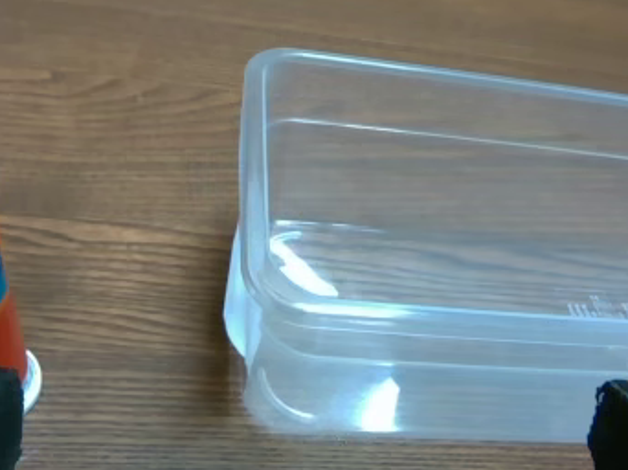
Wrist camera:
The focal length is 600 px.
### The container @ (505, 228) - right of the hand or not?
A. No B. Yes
B

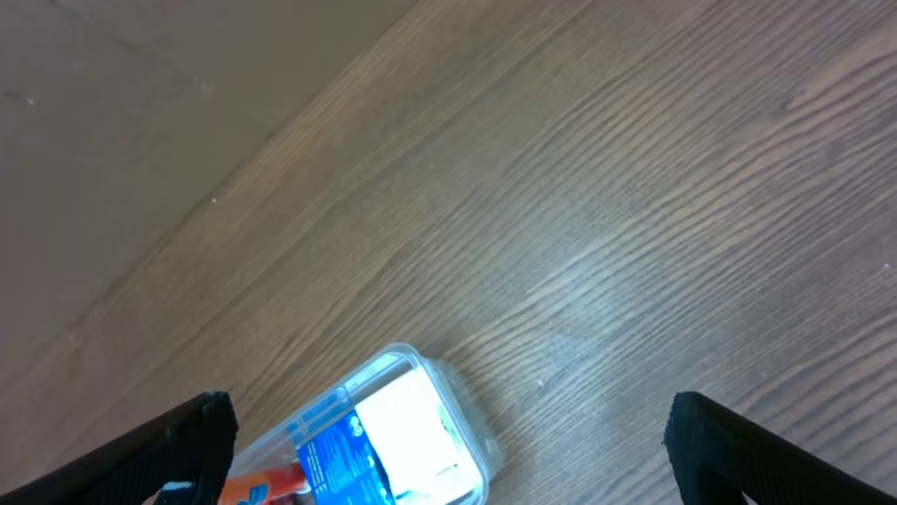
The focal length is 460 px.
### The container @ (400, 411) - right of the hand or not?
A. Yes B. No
B

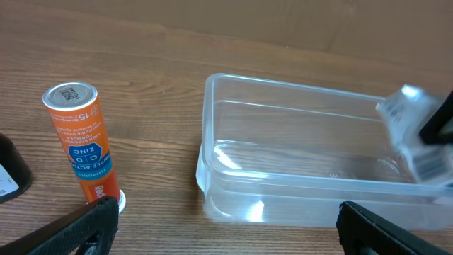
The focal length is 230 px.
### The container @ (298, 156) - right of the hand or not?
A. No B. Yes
B

